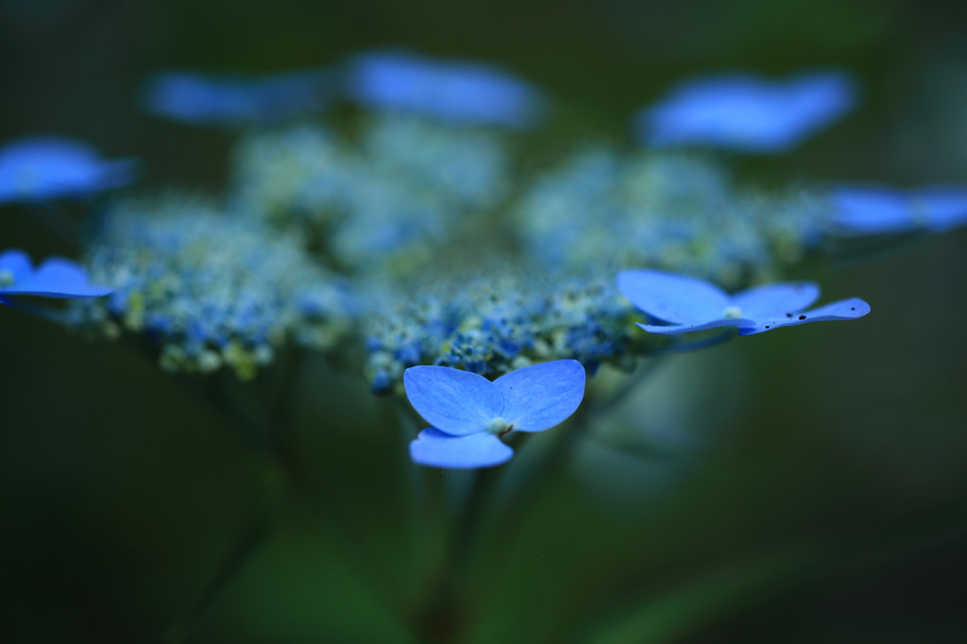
Q: Guess the length of the blue four-petaled floret at x=724, y=307. A rough figure will do. Reply in plain English.
A: around 3 cm
